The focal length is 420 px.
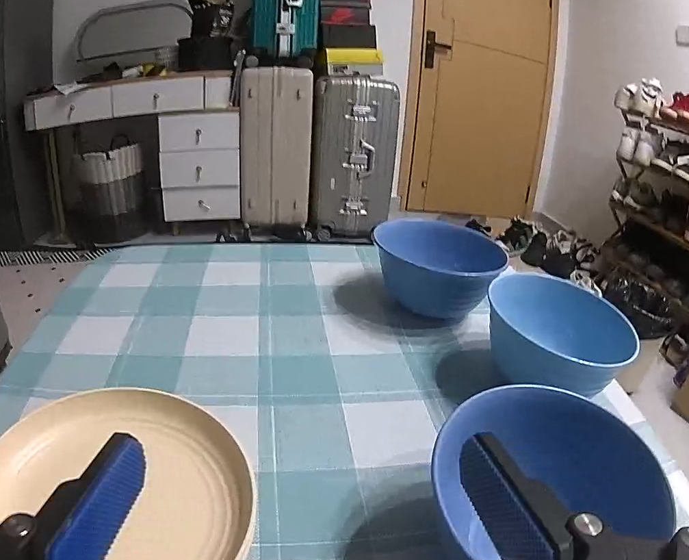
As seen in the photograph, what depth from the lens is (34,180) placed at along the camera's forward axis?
1.606 m

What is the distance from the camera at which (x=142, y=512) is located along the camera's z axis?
0.732ft

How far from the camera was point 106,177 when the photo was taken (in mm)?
1575

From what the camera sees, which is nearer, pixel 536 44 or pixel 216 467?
pixel 216 467

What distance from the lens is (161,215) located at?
1.853 m

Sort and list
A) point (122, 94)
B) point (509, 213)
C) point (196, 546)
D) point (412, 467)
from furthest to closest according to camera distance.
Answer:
point (509, 213) > point (122, 94) > point (412, 467) > point (196, 546)

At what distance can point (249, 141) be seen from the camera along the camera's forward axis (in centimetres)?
165.1

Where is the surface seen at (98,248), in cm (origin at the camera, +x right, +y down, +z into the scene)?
(-109.3, -16.2, 165.8)

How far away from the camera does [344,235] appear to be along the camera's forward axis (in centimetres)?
189.7

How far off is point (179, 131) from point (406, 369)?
1557 millimetres

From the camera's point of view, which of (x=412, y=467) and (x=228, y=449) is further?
(x=412, y=467)

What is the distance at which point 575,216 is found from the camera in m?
2.199

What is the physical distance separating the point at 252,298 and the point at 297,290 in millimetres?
62

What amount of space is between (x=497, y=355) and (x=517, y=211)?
8.028ft

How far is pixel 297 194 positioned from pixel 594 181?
163.2cm

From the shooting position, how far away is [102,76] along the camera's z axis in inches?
56.76

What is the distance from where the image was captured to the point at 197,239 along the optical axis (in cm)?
174.9

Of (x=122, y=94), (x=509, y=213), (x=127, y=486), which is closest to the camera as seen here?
(x=127, y=486)

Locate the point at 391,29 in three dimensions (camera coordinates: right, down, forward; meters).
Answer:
(0.278, -1.329, 1.946)

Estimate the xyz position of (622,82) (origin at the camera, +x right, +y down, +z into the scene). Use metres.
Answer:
(1.476, -1.063, 1.681)

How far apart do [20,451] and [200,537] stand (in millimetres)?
152

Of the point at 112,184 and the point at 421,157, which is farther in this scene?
the point at 421,157

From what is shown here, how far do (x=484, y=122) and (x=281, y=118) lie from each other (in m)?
1.271
